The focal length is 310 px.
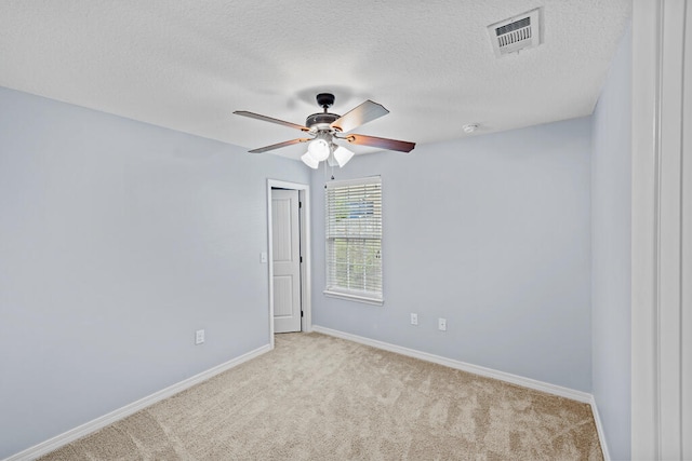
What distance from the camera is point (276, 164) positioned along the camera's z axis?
4.00 metres

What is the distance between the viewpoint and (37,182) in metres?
2.15

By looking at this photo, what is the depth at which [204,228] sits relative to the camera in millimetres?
3203

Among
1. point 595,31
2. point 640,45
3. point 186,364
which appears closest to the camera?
point 640,45

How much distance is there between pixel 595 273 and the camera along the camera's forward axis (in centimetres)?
245

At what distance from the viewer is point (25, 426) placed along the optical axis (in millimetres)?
2074

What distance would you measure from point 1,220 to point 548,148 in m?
4.16

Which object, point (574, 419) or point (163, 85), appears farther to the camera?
point (574, 419)

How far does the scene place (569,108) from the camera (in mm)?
2455

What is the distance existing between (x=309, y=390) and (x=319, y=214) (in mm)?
2322

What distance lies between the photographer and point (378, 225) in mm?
3926

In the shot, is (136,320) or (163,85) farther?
(136,320)

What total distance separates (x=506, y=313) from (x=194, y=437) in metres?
2.88

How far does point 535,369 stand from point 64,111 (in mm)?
4428

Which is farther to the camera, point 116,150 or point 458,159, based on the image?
point 458,159

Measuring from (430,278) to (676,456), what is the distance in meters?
3.06

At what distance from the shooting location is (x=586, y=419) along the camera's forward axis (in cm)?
243

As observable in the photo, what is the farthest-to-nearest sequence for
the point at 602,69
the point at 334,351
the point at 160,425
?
the point at 334,351
the point at 160,425
the point at 602,69

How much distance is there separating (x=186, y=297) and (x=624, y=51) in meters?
3.63

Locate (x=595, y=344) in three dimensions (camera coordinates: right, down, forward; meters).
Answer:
(1.98, 0.91, 2.48)

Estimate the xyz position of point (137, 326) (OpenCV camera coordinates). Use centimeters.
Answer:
(-179, 83, 268)

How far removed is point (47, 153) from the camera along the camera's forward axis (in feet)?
7.20

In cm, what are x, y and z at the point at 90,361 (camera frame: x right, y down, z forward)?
(-195, 100, 238)
